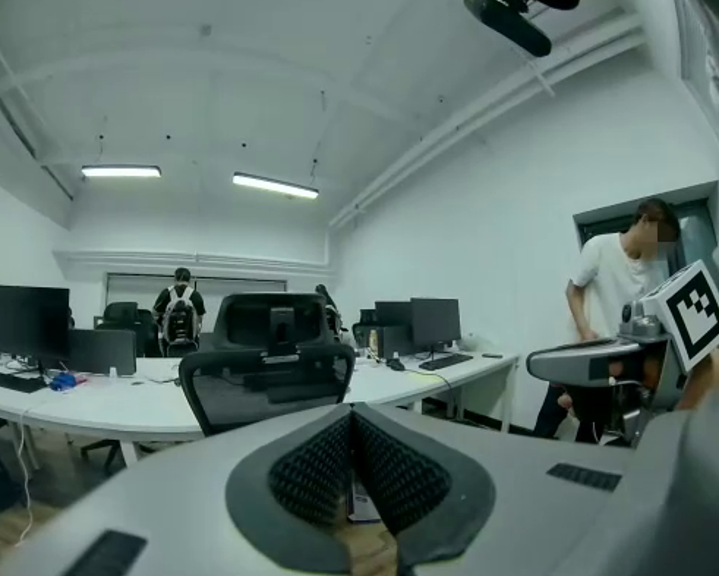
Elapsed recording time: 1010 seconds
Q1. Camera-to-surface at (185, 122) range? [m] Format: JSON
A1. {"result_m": 1.96}

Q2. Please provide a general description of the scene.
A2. The photo shows a white-walled office with long white desks holding black monitors, along with black mesh chairs. A person in a white T-shirt stands on the right beside grey equipment bearing a black-and-white square marker, while a person with a backpack stands in the background. Dark gripper jaws with a textured inner surface occupy the foreground.

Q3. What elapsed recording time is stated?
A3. The stated elapsed recording time is 1010 seconds.

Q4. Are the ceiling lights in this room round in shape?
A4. No, the ceiling lights are long and straight.

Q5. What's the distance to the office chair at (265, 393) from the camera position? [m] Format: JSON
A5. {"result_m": 0.55}

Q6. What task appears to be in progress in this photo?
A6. A person on the right appears to be handling or setting up a piece of grey equipment in an office.

